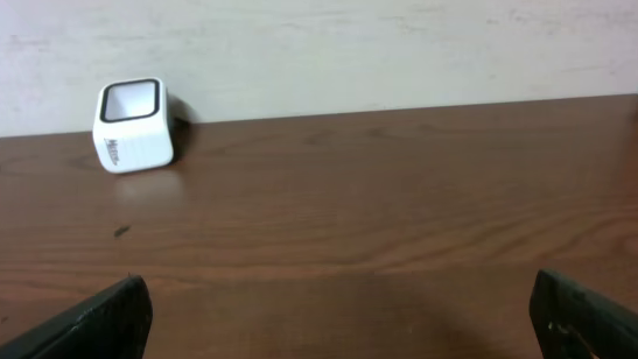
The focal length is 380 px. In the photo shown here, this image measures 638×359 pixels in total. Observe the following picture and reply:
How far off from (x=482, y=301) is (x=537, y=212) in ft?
0.447

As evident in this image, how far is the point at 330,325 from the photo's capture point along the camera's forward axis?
0.278 meters

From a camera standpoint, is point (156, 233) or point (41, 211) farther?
point (41, 211)

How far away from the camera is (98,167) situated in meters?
0.508

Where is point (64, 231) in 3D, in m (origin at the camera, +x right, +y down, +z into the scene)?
(-0.262, 0.053, 0.399)

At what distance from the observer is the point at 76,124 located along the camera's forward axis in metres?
0.611

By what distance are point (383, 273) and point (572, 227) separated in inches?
7.36

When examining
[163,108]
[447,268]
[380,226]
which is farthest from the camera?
[163,108]

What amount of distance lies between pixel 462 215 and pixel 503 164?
4.66 inches

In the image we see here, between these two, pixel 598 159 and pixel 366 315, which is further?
pixel 598 159

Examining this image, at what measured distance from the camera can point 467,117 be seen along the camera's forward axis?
56.4 centimetres

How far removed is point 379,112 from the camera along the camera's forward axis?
0.597 m

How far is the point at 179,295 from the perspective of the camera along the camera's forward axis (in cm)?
31.4

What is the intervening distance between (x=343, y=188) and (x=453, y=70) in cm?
29.0

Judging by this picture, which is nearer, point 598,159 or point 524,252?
point 524,252

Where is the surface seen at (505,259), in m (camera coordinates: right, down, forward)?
(0.159, 0.068, 0.317)

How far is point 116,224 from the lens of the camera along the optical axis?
1.318ft

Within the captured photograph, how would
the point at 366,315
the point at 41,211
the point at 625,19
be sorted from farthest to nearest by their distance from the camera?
1. the point at 625,19
2. the point at 41,211
3. the point at 366,315

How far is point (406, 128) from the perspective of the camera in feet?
1.778

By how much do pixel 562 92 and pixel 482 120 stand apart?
6.66 inches

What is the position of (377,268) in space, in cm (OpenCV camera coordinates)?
(5.0, 7.5, 32.1)

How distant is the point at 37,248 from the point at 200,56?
32.0 centimetres

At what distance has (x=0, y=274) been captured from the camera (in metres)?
0.352
